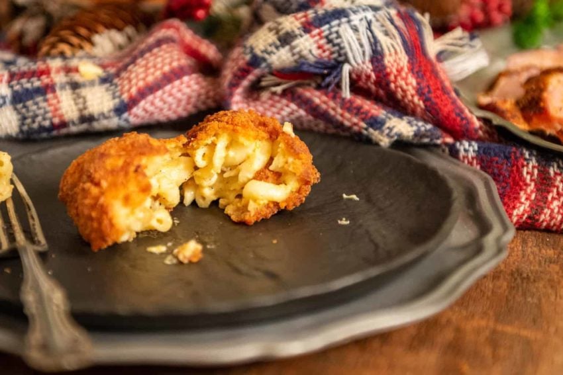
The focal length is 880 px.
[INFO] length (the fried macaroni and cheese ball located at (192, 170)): 105 millimetres
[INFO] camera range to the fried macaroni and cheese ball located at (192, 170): 375 millimetres
